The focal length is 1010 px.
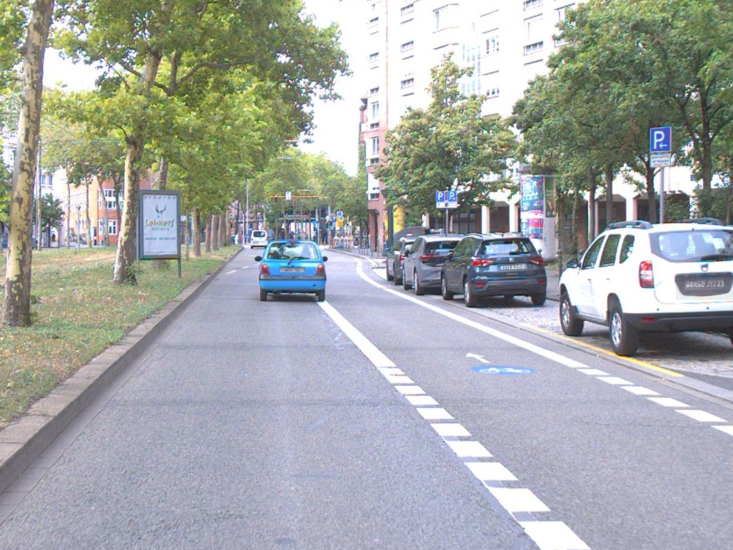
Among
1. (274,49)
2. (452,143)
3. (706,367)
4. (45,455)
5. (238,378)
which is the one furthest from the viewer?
(452,143)

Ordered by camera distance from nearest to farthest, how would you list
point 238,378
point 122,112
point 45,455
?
1. point 45,455
2. point 238,378
3. point 122,112

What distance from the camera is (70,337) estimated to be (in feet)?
40.2

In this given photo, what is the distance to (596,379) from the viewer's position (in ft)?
36.5

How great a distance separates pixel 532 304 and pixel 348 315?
4.88 meters

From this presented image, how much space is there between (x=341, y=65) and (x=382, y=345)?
20.7 meters

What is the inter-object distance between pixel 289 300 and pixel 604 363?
12131mm

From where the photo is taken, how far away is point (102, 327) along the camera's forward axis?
532 inches

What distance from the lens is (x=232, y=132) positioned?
1715 inches

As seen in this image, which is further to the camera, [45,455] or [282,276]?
[282,276]

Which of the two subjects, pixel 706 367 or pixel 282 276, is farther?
pixel 282 276

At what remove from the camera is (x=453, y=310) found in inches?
857

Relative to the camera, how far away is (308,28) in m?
33.6

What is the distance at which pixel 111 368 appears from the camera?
1028cm

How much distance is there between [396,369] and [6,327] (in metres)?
5.18

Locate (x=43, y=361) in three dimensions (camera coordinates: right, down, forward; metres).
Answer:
(-3.27, 0.84, 10.06)

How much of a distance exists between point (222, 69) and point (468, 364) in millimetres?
26310

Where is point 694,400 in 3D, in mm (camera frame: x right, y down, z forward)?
(3062, 1112, 9831)

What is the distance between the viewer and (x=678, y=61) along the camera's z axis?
20140mm

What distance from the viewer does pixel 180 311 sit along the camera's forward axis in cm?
1920

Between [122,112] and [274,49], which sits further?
[274,49]

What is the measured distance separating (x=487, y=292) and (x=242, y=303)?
539 cm

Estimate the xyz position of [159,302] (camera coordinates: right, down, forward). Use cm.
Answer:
(-398, 50, 1930)
